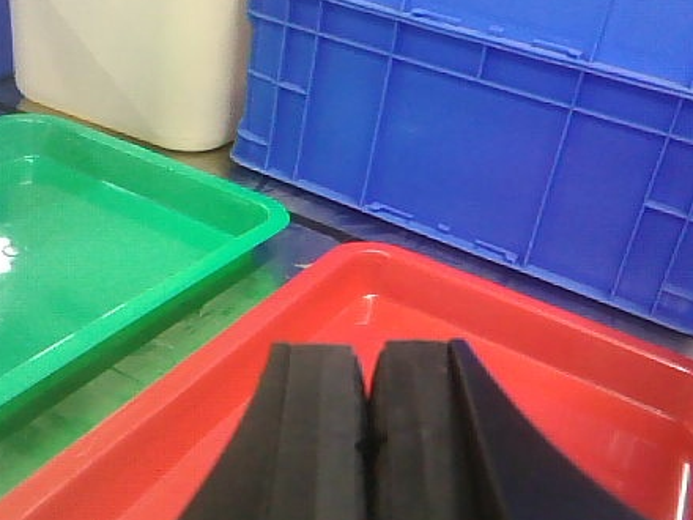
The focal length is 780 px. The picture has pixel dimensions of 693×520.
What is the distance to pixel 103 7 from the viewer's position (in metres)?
0.628

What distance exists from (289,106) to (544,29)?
8.35 inches

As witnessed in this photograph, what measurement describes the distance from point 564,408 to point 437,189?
20.3 centimetres

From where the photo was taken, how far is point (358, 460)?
0.088 meters

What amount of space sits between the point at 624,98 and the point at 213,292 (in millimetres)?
290

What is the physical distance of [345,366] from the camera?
0.106 m

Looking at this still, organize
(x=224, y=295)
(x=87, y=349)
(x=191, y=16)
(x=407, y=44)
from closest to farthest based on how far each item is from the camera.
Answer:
1. (x=87, y=349)
2. (x=224, y=295)
3. (x=407, y=44)
4. (x=191, y=16)

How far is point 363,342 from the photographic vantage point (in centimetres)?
47.0

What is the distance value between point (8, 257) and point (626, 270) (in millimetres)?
403

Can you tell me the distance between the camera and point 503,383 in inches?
17.91

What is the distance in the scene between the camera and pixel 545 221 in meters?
0.553

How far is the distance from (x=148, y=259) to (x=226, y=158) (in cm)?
19.1

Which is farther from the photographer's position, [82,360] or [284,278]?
[284,278]

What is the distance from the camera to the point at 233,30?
627 millimetres

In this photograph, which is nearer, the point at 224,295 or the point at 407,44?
the point at 224,295

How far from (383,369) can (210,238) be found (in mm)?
450

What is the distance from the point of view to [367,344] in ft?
1.541

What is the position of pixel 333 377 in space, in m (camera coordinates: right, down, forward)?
(-0.002, 0.015, 0.103)

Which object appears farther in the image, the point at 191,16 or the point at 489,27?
the point at 191,16

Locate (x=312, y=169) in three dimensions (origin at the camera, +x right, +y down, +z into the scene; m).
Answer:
(-0.028, -0.074, 0.629)

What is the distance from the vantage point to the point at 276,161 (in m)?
0.641

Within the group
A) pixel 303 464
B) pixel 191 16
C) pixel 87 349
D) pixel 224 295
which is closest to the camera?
pixel 303 464

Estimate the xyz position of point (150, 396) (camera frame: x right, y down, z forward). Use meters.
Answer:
(-0.087, 0.060, 0.358)
